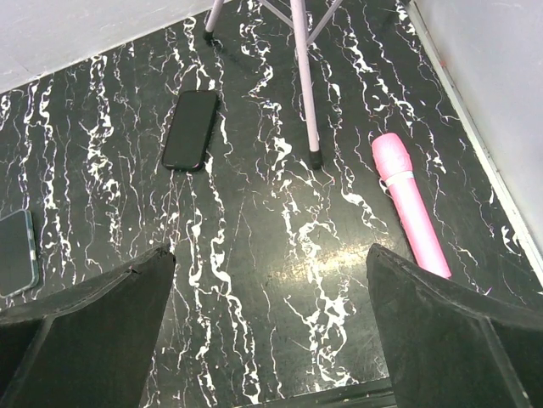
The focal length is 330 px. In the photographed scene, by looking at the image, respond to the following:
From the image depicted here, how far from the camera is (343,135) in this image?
511 mm

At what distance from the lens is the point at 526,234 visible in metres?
0.411

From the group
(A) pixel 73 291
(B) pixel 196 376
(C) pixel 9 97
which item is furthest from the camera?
(C) pixel 9 97

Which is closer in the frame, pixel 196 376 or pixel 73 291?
pixel 73 291

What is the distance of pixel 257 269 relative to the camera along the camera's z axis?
481 mm

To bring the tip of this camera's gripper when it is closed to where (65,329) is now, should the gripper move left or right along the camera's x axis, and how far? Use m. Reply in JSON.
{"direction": "left", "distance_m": 0.043}

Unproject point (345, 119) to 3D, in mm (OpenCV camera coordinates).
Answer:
(115, -137, 518)

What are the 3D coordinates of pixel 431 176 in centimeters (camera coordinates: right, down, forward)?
(22.2, -4.3, 46.1)

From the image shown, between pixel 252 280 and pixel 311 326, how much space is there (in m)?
0.104

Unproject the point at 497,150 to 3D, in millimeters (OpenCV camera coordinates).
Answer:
(297, -75, 433)

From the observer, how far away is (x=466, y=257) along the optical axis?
1.380 feet

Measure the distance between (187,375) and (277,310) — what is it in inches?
6.13

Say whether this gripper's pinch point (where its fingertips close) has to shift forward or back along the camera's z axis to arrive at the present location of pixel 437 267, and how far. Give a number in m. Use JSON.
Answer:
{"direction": "forward", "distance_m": 0.249}

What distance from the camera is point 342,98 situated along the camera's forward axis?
0.531m

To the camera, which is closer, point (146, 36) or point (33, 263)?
point (33, 263)

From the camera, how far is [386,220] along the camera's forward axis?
458mm

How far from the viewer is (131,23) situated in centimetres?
66.2

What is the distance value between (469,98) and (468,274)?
0.814 ft

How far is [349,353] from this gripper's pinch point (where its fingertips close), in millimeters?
334

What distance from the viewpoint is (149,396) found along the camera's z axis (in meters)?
0.464

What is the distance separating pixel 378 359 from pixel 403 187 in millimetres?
219

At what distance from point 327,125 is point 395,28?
0.206 m

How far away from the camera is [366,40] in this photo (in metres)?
0.553

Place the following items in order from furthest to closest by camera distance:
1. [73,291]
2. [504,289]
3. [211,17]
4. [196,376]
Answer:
[211,17] > [196,376] > [504,289] > [73,291]

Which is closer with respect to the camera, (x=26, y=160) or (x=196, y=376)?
(x=196, y=376)

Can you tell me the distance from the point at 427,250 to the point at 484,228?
0.089 metres

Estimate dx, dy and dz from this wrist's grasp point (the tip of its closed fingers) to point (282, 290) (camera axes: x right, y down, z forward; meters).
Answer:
(0.017, 0.095, 0.315)
